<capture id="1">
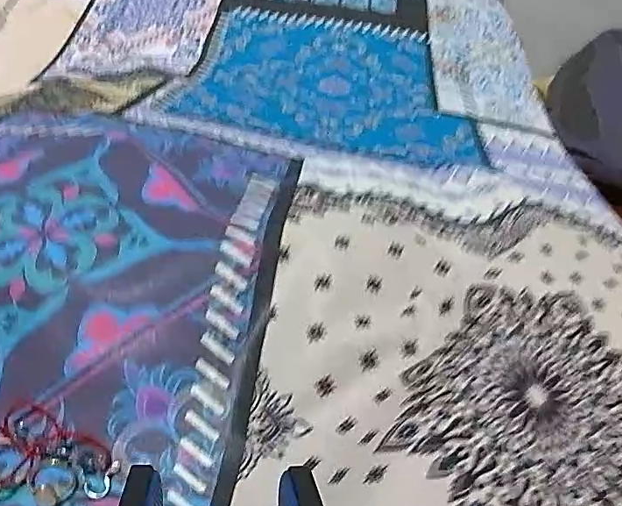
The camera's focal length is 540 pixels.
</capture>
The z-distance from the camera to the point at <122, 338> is 20.0 centimetres.
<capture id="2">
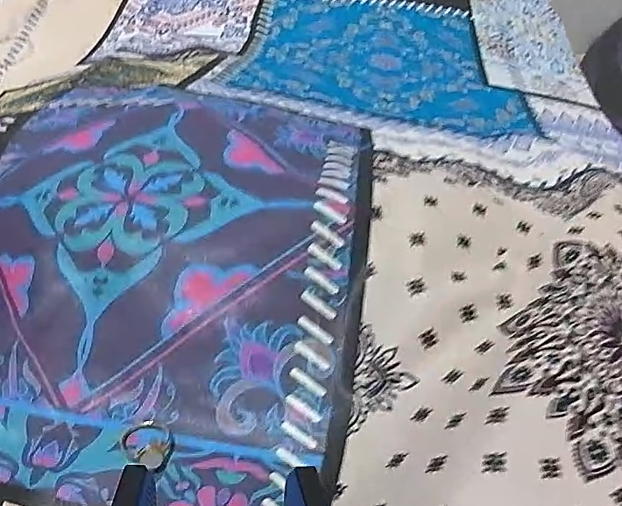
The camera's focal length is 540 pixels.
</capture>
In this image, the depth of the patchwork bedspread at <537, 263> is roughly 20.9 centimetres.
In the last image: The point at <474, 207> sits 23.6 centimetres from the camera.
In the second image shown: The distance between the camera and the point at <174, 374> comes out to 19.6 centimetres.
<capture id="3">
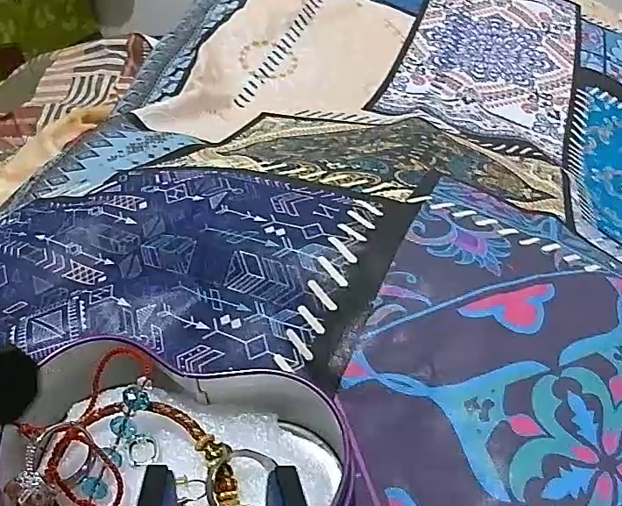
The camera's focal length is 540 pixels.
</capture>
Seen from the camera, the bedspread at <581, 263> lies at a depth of 21.2 centimetres.
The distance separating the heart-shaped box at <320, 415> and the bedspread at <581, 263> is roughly 14.2 centimetres.
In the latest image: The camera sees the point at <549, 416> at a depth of 15.3 centimetres.
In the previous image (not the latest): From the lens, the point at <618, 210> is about 21.7 centimetres away.
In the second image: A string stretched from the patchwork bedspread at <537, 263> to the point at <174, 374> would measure 15.2 centimetres.
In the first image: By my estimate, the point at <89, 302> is 20.5 centimetres from the camera.
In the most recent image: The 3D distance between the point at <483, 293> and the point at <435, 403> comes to 4.7 centimetres.
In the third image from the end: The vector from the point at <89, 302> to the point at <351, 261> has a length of 10.8 centimetres.
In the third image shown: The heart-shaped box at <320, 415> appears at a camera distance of 13.8 centimetres.
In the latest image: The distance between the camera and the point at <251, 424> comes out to 14.4 centimetres.
